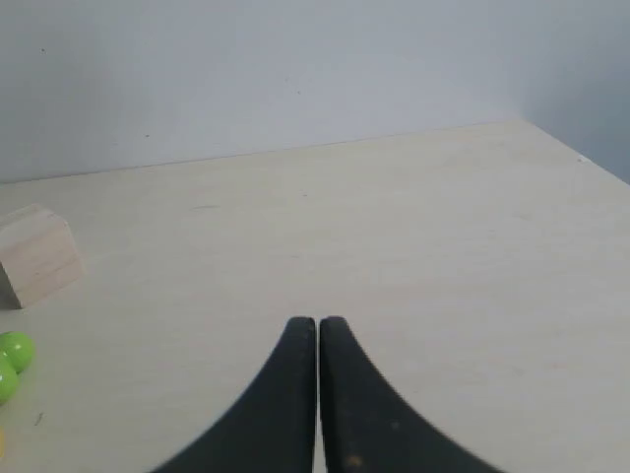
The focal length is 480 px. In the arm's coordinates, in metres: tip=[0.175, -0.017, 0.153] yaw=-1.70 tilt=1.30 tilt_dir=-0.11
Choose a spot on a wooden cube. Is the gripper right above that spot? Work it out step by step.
Wooden cube: at (36, 255)
Where the gripper would land: below the picture
Error right in the picture ≈ -0.250 m
Error up in the picture ≈ 0.249 m
Picture right, in the arm's axes = (cos(yaw), sin(yaw)) = (cos(-1.70), sin(-1.70)) = (-0.129, -0.992)
Picture up, in the arm's axes = (-sin(yaw), cos(yaw)) = (0.992, -0.129)
Move = error right · picture right + error up · picture up = -0.250 · (-0.129, -0.992) + 0.249 · (0.992, -0.129) = (0.279, 0.216) m
Target = tip + move = (0.175, -0.017) + (0.279, 0.216) = (0.454, 0.199) m
Distance to move = √(0.279² + 0.216²) = 0.353 m
Lined up (within 0.02 m)? 0.353 ≥ 0.02, so no
